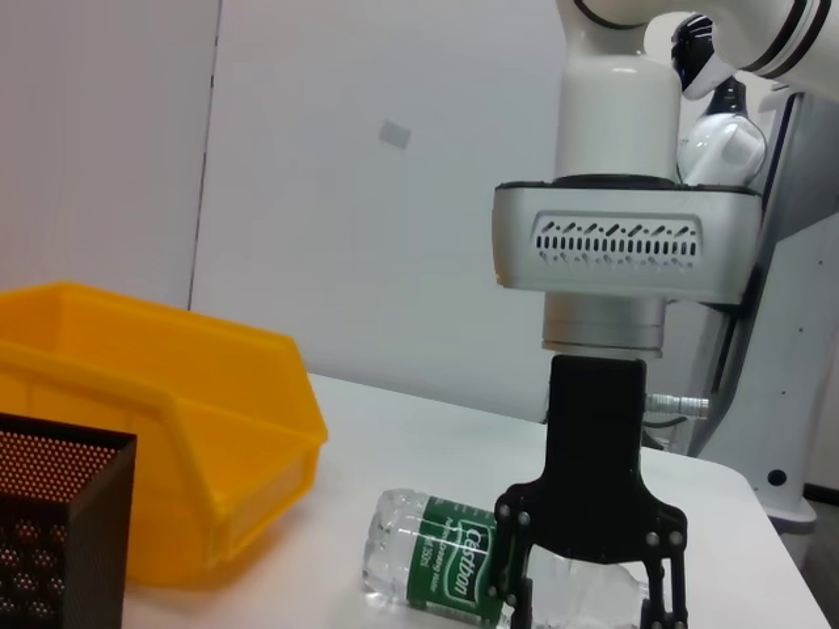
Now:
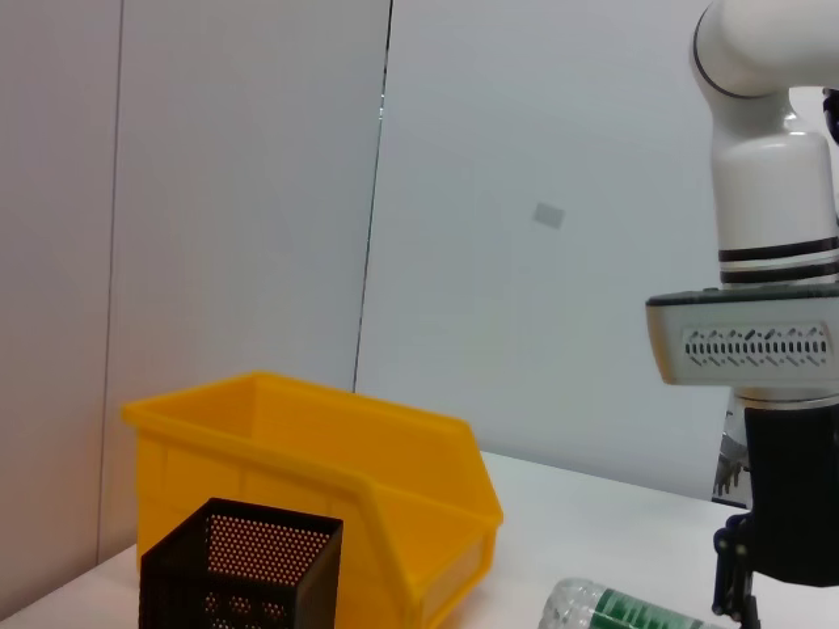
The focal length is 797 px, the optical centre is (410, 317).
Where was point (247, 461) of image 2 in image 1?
[36, 374]
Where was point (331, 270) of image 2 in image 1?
[160, 179]
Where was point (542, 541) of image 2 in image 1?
[371, 461]
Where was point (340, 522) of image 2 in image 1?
[133, 437]
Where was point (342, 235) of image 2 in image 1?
[174, 141]
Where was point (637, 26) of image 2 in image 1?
out of view
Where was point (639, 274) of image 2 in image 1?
[482, 200]
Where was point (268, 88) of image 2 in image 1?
out of view
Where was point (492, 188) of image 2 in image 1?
[338, 101]
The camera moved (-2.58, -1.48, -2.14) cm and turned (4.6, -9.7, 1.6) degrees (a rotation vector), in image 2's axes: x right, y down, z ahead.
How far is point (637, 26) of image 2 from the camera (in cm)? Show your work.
In image 1: out of view, so can't triangulate
Depth by eye ≈ 80.6 cm
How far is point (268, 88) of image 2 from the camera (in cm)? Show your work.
In image 1: out of view, so can't triangulate
Depth by eye ≈ 68.0 cm
